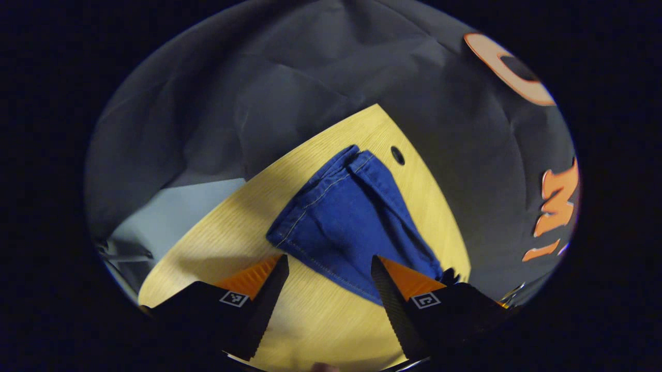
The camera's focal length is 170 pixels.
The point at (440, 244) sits 38.7 centimeters from the camera.
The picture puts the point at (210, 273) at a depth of 10.4 centimeters.
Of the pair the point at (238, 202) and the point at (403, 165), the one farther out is the point at (403, 165).
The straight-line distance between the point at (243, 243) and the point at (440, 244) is 49.9 centimeters.
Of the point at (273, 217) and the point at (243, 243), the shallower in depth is the point at (243, 243).
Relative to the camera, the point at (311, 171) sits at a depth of 21.3 centimeters.
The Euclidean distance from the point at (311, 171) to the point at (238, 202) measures 10.3 centimeters.
